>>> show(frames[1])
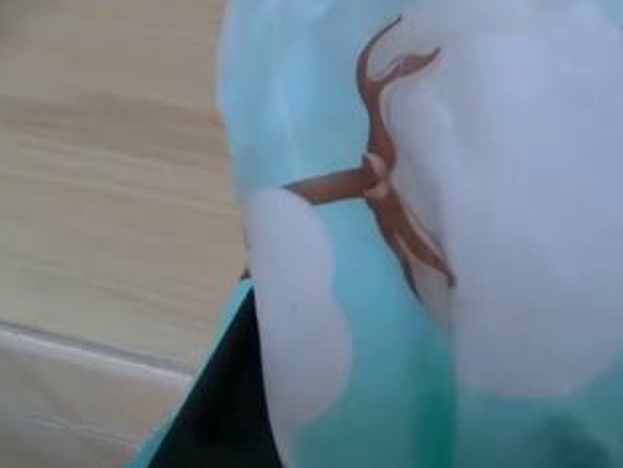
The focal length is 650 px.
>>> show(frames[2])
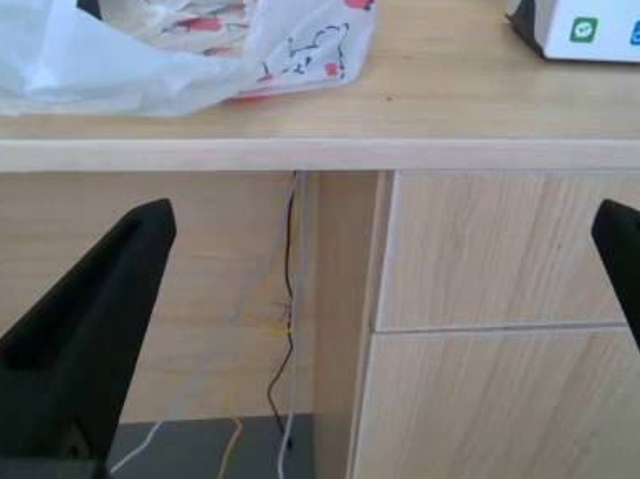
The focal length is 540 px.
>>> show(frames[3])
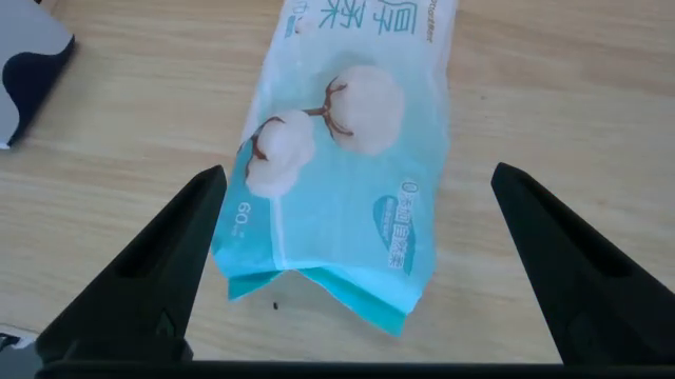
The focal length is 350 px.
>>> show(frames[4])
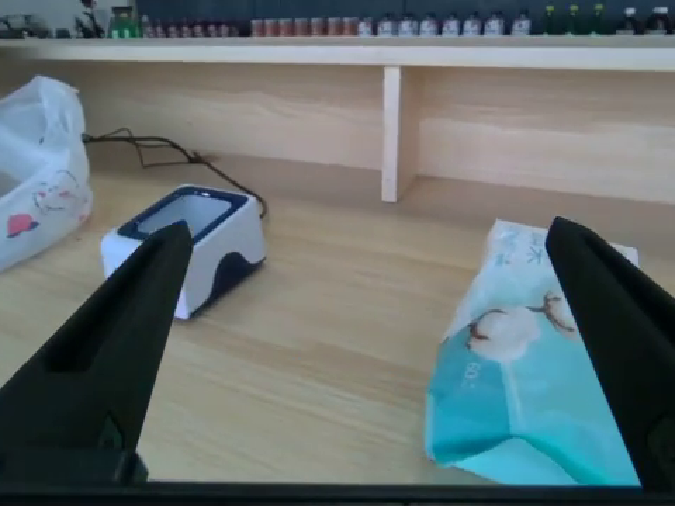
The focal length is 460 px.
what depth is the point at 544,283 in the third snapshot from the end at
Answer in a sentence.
The camera is separated from the point at 544,283 in the third snapshot from the end by 0.363 m.
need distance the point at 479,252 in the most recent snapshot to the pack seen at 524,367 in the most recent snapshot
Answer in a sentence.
A string stretched from the point at 479,252 in the most recent snapshot to the pack seen at 524,367 in the most recent snapshot would measure 0.229 m.
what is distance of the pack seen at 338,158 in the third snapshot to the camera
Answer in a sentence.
In camera coordinates, the pack seen at 338,158 in the third snapshot has a depth of 0.167 m.
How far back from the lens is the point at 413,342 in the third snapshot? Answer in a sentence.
The distance from the camera to the point at 413,342 in the third snapshot is 0.196 m.
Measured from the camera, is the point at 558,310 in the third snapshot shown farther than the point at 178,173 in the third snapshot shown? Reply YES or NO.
NO
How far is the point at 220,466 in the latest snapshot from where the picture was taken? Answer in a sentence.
The point at 220,466 in the latest snapshot sits 0.265 m from the camera.
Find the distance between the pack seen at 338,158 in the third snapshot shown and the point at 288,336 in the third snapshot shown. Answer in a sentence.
Between the pack seen at 338,158 in the third snapshot shown and the point at 288,336 in the third snapshot shown, the distance is 0.114 m.
